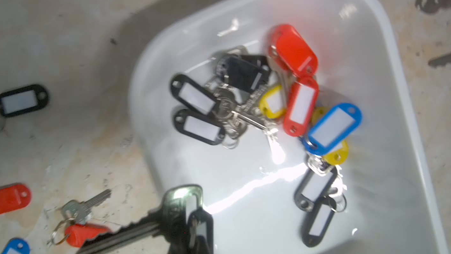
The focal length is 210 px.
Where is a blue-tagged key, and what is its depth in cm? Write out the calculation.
Location: (340, 122)
Edge pixels: (322, 118), (342, 140)
Apparent size = sqrt((342 - 322)^2 + (140 - 118)^2) = 30 px
Real size ≈ 2.3 cm
Depth = focal length * real size / apparent size = 210 * 2.3 / 30 = 16.1 cm
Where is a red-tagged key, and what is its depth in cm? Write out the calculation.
Location: (3, 200)
Edge pixels: (2, 188), (8, 211)
Apparent size = sqrt((8 - 2)^2 + (211 - 188)^2) = 24 px
Real size ≈ 2.2 cm
Depth = focal length * real size / apparent size = 210 * 2.2 / 24 = 19.3 cm
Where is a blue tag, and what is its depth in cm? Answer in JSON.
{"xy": [15, 253], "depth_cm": 21.0}
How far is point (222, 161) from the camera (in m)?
0.20
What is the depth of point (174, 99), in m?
0.19
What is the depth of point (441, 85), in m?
0.19
